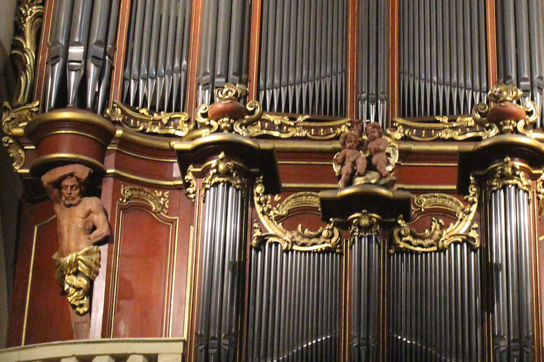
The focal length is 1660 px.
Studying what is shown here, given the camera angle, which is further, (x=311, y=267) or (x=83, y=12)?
(x=83, y=12)

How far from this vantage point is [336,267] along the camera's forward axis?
390 inches

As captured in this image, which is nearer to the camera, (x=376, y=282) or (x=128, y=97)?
(x=376, y=282)

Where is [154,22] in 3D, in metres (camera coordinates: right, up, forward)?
(-0.89, 1.20, 12.62)

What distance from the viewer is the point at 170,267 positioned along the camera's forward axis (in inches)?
455

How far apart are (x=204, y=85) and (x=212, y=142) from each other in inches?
75.9

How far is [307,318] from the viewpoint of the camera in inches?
386

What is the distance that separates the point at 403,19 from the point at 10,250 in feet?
11.9

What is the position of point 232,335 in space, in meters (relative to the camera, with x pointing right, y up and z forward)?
(-0.22, -0.90, 9.71)

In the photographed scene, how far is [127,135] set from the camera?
38.9 feet

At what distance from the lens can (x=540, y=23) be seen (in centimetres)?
1243

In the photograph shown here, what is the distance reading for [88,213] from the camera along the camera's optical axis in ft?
37.5

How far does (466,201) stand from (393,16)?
2731 millimetres

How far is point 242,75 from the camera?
12.4 meters

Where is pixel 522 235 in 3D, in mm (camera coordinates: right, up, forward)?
(1517, -332, 10033)

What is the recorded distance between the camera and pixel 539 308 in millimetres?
9783

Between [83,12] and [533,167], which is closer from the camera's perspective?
[533,167]

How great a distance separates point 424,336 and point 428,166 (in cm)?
258

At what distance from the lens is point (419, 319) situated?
978 cm

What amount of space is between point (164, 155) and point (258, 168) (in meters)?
1.51

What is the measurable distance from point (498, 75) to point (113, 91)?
2850mm
